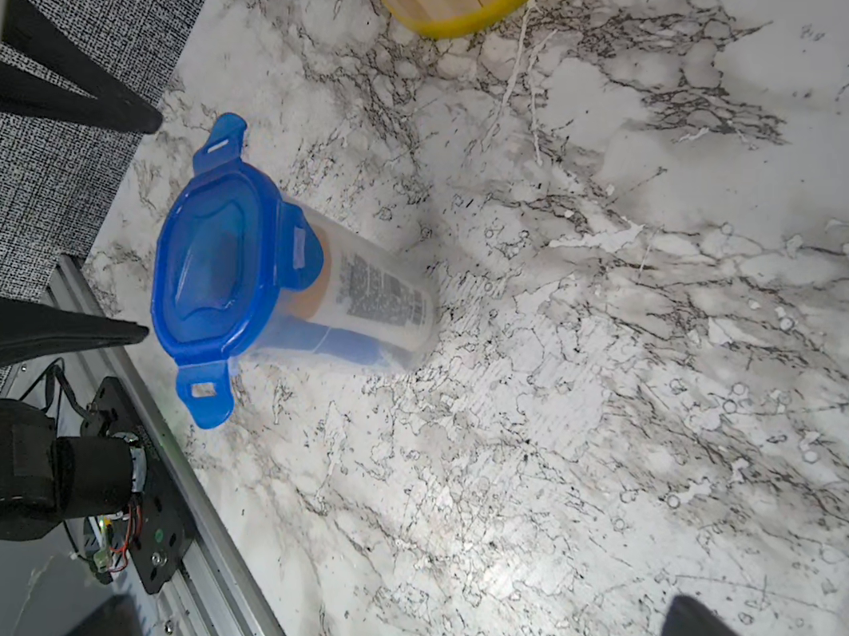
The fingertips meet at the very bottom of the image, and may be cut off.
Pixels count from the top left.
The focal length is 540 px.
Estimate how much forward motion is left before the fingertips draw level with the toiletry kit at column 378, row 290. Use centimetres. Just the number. 19.4
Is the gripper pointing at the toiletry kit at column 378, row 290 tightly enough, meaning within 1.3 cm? no
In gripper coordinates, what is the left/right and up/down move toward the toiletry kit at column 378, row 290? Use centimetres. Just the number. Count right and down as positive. (-1.6, 2.1)
